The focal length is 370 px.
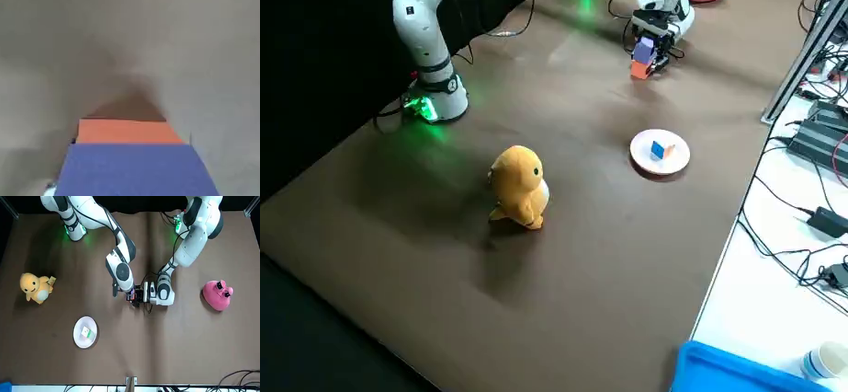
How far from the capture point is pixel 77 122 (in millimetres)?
247

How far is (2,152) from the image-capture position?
9.75 inches

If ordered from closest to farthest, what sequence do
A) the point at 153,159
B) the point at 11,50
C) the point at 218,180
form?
the point at 153,159 < the point at 11,50 < the point at 218,180

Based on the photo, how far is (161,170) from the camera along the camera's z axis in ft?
0.474

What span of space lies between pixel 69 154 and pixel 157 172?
40 millimetres

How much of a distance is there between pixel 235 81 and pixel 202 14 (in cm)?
5.1

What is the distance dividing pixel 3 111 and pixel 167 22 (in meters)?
0.121

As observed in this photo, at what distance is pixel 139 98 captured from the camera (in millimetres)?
247

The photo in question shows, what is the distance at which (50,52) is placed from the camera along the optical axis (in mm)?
237

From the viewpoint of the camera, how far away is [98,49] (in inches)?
9.41

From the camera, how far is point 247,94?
0.251 meters

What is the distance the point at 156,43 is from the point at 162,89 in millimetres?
31

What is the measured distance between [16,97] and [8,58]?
25 mm

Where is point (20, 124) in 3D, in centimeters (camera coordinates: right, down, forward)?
(-7.1, 1.7, 24.5)

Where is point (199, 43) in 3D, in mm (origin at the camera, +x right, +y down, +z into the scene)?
(46, -37, 242)

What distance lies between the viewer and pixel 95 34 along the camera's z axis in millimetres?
237

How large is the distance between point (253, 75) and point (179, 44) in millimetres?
57

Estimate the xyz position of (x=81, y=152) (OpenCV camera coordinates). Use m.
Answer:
(-0.021, 0.024, 0.161)

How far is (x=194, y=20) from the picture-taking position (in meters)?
0.239

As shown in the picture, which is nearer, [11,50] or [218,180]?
[11,50]

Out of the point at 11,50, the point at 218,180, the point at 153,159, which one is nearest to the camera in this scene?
the point at 153,159

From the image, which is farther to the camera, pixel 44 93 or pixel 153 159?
pixel 44 93
